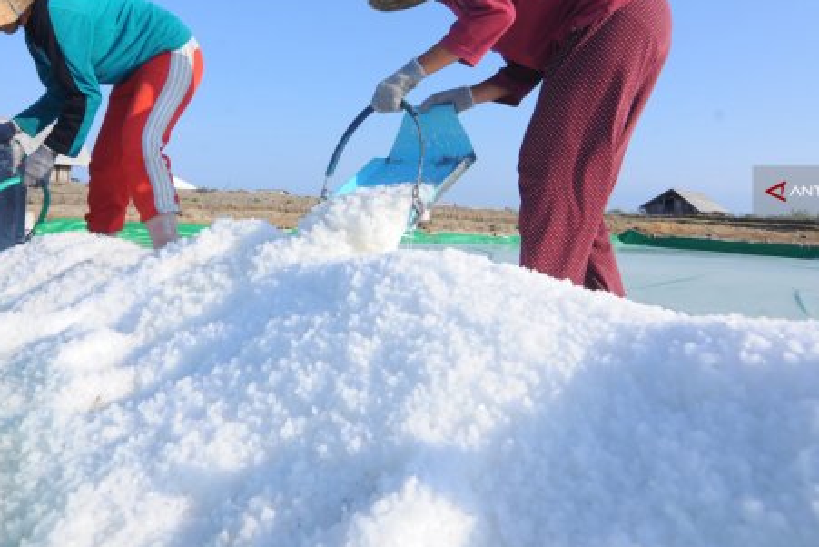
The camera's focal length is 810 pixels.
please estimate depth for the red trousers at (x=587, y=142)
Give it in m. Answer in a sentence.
Its depth is about 2.02 m.
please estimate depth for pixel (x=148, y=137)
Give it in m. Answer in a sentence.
Its depth is about 2.95 m.
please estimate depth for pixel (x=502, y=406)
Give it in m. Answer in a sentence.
Its depth is about 1.12 m.
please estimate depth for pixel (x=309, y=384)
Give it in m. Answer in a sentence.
Its depth is about 1.21 m.
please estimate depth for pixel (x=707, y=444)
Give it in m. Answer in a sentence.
Its depth is about 0.98 m.
